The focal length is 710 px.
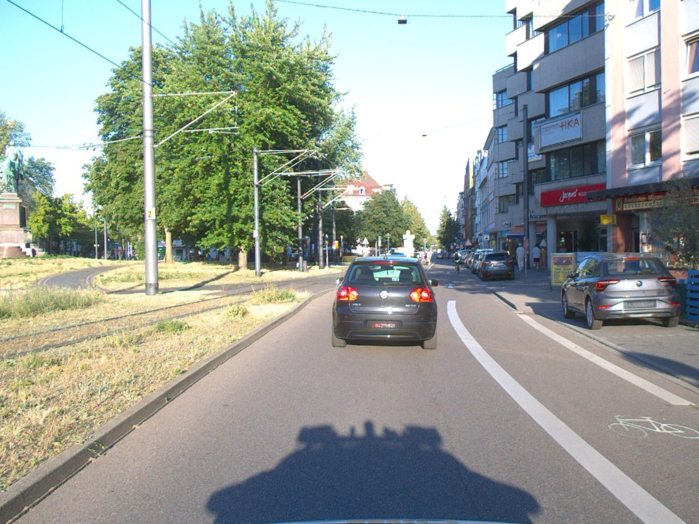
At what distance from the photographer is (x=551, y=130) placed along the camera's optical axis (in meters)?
44.8

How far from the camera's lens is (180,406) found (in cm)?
701

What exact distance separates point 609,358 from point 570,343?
63.8 inches

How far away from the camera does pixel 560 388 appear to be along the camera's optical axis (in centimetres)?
812

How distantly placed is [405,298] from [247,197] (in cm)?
3546

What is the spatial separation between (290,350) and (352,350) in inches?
37.8

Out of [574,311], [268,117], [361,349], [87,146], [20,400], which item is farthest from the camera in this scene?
[268,117]

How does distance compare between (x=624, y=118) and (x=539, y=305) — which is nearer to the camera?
(x=539, y=305)

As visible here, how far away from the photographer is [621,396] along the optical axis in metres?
7.78

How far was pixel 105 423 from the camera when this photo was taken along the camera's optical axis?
19.5ft

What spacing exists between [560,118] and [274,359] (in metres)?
37.4

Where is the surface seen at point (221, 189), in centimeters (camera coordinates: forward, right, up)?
(4509, -816, 440)

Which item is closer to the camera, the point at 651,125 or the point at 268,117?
the point at 651,125

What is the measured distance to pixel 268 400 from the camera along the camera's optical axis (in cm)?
738

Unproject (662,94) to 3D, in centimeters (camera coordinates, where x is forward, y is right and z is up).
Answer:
(2796, 1256, 642)

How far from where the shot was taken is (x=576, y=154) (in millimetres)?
47042

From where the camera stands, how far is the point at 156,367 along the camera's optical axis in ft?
29.4

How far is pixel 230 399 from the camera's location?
24.3ft

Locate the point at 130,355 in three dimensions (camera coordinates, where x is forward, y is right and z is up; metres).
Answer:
(10.04, -3.09, -1.26)

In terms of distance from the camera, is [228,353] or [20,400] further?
[228,353]

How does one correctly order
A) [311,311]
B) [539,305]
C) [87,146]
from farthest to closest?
[87,146] → [539,305] → [311,311]

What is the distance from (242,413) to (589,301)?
9385 millimetres

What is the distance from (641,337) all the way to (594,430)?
674 cm
